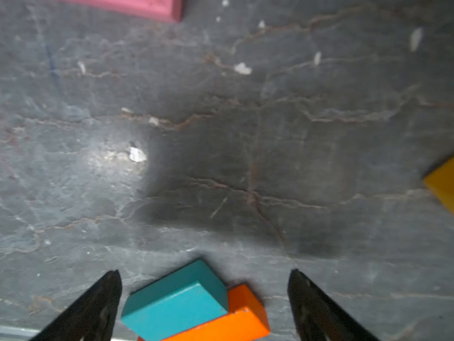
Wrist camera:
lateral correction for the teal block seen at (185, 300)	left
